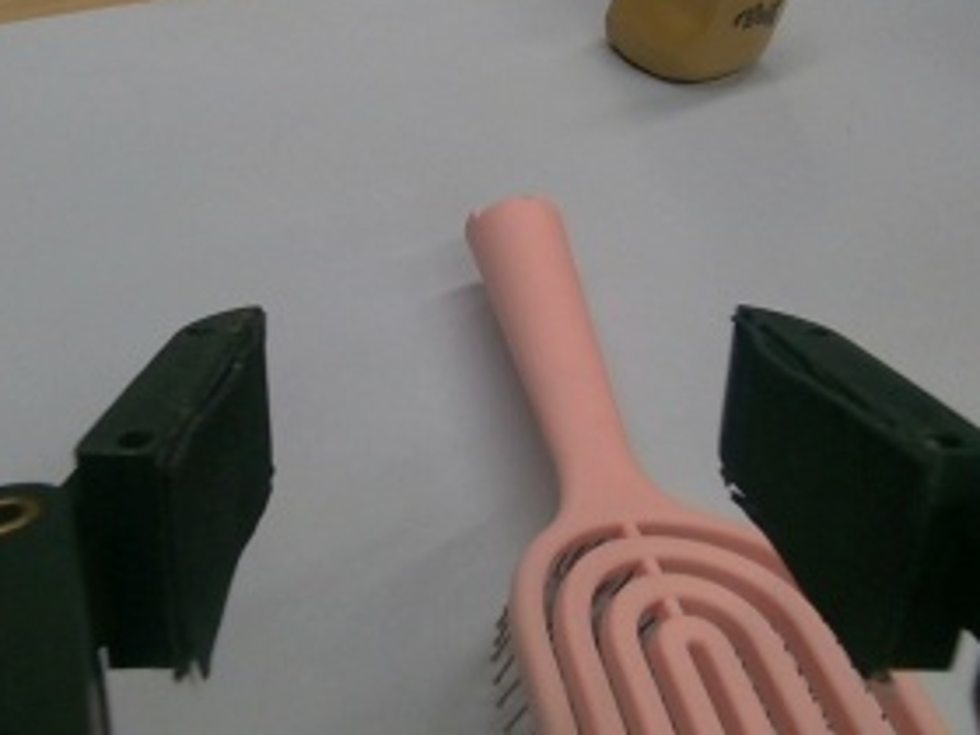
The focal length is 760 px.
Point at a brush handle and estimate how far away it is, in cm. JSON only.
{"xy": [516, 229], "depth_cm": 22.2}
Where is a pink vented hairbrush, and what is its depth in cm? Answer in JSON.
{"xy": [666, 638], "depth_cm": 14.2}
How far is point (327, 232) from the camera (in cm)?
26.8
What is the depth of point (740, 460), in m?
0.100
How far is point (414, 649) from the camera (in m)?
0.168
